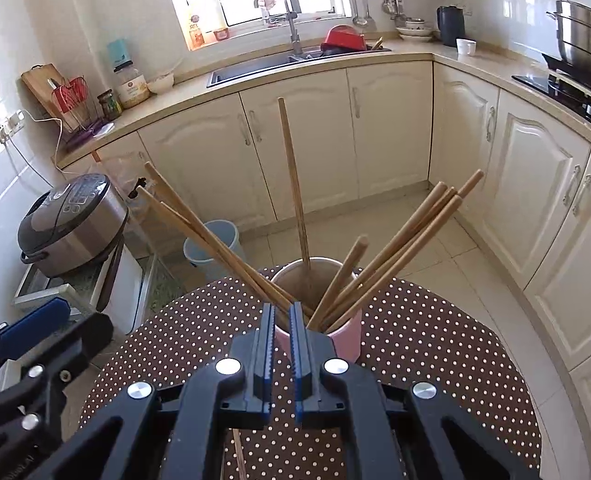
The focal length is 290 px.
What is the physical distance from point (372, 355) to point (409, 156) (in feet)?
4.102

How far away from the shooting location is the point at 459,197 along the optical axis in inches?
5.09

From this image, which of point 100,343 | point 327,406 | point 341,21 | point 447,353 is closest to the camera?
point 327,406

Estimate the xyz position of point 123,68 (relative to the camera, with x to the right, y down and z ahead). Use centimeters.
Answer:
(-86.5, -88.1, 105.9)

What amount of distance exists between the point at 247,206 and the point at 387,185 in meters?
0.711

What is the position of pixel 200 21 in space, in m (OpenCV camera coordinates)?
(-0.496, -1.190, 1.147)

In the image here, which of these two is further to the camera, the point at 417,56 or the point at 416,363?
the point at 417,56

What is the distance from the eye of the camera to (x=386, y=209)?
1.420 metres

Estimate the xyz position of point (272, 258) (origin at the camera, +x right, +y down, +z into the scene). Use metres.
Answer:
(-0.110, 0.088, 1.344)

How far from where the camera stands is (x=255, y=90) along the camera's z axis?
0.949 m

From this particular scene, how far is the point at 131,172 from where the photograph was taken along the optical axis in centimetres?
100.3

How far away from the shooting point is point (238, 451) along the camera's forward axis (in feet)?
0.741

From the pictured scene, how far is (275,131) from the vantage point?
1.083 metres

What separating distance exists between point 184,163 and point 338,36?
0.895 meters

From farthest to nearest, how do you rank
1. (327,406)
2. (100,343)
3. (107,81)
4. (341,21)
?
(341,21) → (107,81) → (100,343) → (327,406)

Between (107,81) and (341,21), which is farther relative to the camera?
(341,21)

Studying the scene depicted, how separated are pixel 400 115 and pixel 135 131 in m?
1.121

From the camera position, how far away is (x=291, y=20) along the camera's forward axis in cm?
110.5

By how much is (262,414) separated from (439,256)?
1.291 metres

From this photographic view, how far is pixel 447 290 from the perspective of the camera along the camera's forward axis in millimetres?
1052

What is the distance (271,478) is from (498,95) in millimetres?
1141

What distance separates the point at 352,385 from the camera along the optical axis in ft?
0.228

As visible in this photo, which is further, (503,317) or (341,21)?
(341,21)
